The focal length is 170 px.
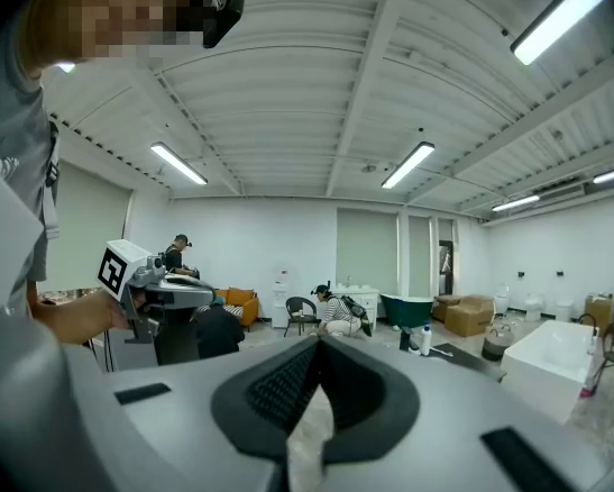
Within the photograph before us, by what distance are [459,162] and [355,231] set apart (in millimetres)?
2412

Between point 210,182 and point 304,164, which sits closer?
point 304,164

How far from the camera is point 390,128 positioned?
1.650 metres

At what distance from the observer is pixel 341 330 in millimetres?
2245

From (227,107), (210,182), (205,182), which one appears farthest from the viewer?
(210,182)

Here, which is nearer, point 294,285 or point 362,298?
point 362,298

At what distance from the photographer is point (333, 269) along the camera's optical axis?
11.389ft

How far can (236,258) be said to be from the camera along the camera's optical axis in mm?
3508

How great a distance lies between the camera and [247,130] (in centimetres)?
186.5

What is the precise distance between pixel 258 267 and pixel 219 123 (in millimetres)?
2631

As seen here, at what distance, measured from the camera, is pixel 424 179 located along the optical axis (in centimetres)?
266.5

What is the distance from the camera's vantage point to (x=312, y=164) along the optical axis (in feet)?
8.642

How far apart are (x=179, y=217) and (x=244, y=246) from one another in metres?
1.913

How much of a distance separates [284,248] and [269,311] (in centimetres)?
135.4

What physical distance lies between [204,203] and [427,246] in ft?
18.134

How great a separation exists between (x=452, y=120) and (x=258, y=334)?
4.097 m

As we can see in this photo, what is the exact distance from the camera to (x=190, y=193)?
3.515 m

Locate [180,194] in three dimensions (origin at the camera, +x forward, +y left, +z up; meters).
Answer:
(3.528, 3.045, 1.239)

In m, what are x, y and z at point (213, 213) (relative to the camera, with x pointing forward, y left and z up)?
(3.623, 2.123, 0.737)

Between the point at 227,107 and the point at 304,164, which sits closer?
the point at 227,107

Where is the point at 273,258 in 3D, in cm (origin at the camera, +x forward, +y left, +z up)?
(350.2, 70.3, -26.6)

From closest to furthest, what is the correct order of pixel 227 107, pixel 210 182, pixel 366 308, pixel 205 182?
pixel 227 107, pixel 205 182, pixel 366 308, pixel 210 182

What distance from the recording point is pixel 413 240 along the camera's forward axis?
146.65 inches
